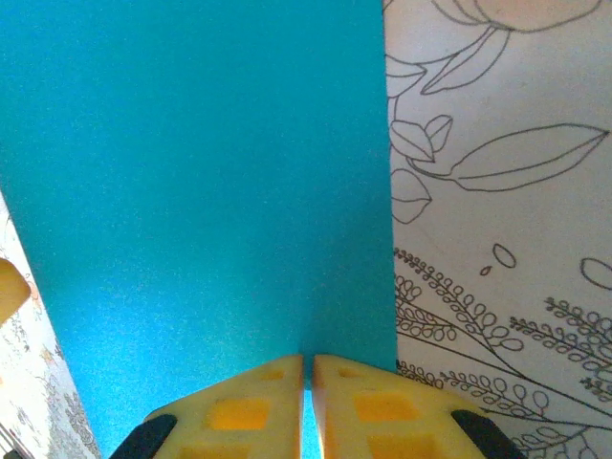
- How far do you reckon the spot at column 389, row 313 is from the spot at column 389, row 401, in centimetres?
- The distance from the spot at column 389, row 313 to the spot at column 389, row 401 is 1.6cm.
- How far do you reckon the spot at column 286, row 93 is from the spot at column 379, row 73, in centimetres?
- The distance from the spot at column 286, row 93 to the spot at column 379, row 73 is 1.7cm.
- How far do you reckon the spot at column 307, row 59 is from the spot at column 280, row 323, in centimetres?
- The distance from the spot at column 307, row 59 to the spot at column 280, row 323 is 5.6cm.
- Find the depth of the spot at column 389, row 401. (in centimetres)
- The camera's distance to the spot at column 389, row 401 comes out to 7.1cm.
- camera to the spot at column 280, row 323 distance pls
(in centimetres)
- The estimated depth of the spot at column 280, row 323 from the camera is 8.6cm.
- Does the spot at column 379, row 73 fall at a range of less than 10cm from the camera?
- Yes
